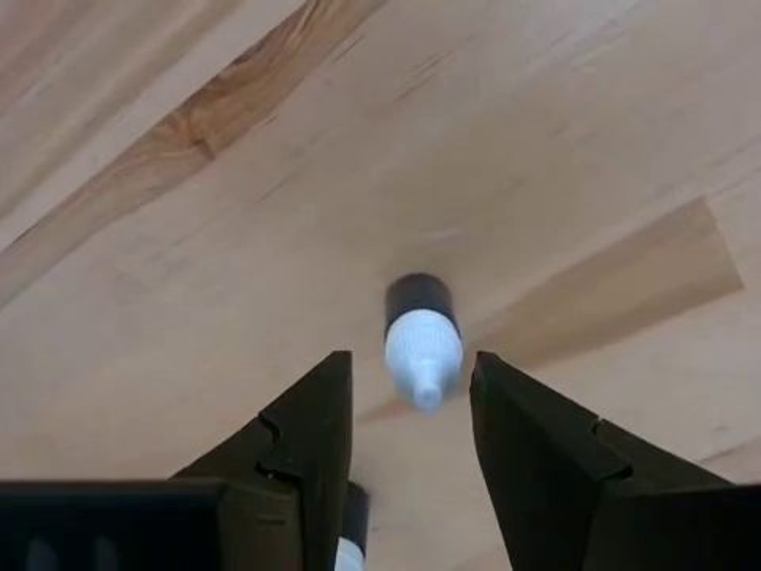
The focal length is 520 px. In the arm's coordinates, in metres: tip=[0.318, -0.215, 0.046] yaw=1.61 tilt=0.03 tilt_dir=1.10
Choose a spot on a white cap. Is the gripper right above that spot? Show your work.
White cap: at (419, 332)
Spot straight below the gripper: (419, 380)
Gap right in the image ≈ 0.001 m
Gap up in the image ≈ 0.006 m
Image right, in the arm's axes = (cos(yaw), sin(yaw)) = (cos(1.61), sin(1.61)) = (-0.039, 0.999)
Image up, in the arm's axes = (-sin(yaw), cos(yaw)) = (-0.999, -0.039)
Move = gap right * image right + gap up * image up = 0.001 * (-0.039, 0.999) + 0.006 * (-0.999, -0.039) = (-0.006, 0.001) m
Target = tip + move = (0.318, -0.215) + (-0.006, 0.001) = (0.312, -0.214) m
Length of the move = sqrt((-0.006)^2 + 0.001^2) = 0.006 m
Lined up (within 0.02 m)? 0.006 < 0.02, so yes
